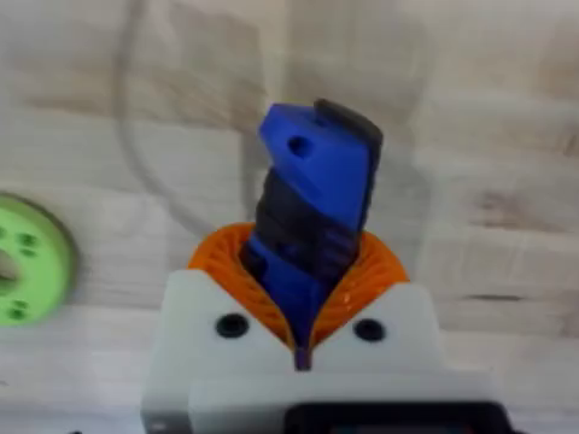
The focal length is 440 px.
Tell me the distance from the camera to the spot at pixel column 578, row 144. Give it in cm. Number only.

29.9

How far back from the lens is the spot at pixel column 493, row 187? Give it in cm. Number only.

30.7

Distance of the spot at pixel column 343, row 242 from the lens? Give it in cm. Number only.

16.2

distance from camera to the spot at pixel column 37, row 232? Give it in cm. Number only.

26.9

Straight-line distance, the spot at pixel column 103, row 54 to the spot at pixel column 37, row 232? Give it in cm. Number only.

11.4

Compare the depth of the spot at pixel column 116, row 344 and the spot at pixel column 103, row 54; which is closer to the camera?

spot at pixel column 103, row 54

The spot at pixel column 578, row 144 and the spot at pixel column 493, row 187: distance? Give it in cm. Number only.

6.2

